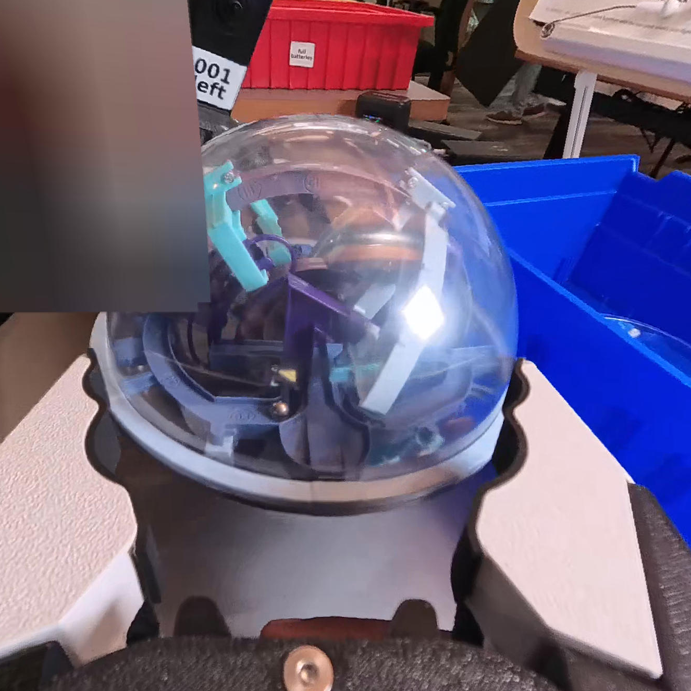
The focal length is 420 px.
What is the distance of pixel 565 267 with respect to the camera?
0.392 m

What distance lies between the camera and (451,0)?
10.260ft

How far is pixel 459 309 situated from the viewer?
0.396ft

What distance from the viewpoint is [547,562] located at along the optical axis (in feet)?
0.218

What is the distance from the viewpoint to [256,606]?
0.529ft

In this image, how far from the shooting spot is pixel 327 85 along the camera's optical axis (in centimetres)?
75.7

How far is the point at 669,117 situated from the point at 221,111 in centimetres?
181.1

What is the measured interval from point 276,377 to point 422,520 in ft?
0.426

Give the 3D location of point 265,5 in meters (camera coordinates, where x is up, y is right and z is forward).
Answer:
(0.194, -0.049, 0.257)

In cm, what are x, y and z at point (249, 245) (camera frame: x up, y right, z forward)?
(2.8, -2.8, 12.0)

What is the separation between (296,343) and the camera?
11.5 cm

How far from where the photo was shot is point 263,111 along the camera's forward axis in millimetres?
676

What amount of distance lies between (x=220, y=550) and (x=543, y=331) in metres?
0.175

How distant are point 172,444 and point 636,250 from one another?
0.380m

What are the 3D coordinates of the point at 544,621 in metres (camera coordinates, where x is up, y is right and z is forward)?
(-0.039, 0.027, 0.058)

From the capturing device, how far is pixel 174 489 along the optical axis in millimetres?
197
